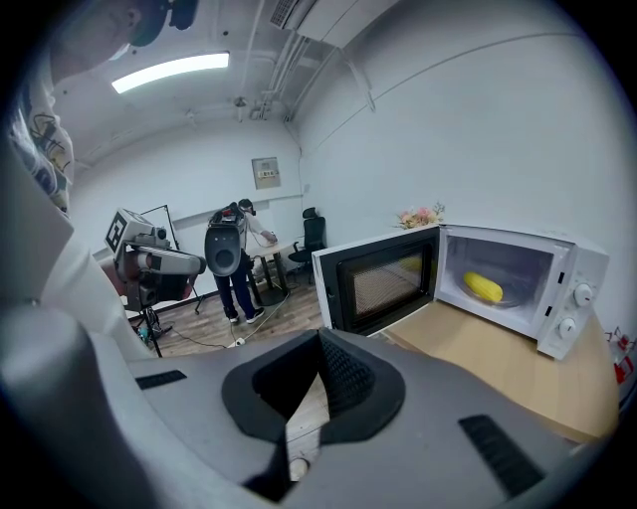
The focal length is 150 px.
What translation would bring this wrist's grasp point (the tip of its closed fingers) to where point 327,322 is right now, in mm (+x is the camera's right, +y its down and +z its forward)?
(25, 93, 201)

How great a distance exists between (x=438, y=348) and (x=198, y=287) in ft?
9.94

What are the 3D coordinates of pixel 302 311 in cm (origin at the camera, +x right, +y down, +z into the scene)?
(-20.7, 67.2, 170.6)

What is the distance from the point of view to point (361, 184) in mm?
1530

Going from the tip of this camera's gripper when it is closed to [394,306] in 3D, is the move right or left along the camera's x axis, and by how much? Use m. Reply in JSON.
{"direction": "right", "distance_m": 0.203}

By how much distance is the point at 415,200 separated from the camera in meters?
1.07

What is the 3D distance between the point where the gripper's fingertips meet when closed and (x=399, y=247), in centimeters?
27.8

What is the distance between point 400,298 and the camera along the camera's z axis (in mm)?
365

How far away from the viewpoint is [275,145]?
2278 millimetres

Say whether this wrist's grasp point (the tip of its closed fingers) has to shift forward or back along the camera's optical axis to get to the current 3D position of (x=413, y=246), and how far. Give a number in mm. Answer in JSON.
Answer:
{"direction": "forward", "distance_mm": 214}

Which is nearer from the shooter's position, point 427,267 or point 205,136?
point 427,267

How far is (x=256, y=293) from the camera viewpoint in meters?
1.93

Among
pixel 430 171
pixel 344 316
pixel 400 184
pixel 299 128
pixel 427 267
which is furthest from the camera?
pixel 299 128

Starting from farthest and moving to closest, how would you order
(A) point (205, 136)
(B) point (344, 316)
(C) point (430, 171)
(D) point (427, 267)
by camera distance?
(A) point (205, 136), (C) point (430, 171), (D) point (427, 267), (B) point (344, 316)

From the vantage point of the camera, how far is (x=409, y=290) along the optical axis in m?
0.37

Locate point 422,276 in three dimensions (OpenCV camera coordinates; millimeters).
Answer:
(289, 62, 373)

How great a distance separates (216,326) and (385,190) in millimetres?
2435

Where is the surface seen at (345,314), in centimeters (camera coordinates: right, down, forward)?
(5.5, 12.7, 30.3)

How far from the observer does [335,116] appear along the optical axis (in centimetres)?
148.9

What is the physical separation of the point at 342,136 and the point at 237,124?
74.09 inches

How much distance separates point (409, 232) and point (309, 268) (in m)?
2.52

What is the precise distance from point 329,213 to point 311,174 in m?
0.79

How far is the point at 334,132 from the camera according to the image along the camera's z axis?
5.274 feet

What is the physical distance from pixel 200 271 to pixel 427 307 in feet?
1.81

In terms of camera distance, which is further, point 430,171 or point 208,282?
point 208,282

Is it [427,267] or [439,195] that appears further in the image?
[439,195]

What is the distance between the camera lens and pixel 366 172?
4.667ft
